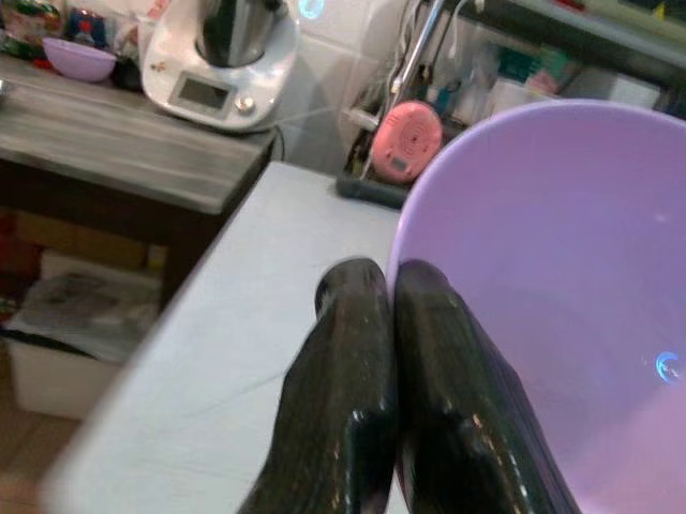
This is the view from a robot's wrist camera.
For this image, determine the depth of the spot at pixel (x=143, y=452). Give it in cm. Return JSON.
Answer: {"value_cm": 21.6}
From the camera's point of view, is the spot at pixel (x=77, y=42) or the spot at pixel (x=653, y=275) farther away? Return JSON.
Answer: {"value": "spot at pixel (x=77, y=42)"}
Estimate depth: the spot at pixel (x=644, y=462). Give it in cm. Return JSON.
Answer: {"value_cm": 13.0}
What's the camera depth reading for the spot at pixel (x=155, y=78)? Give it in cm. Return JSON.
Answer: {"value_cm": 88.3}
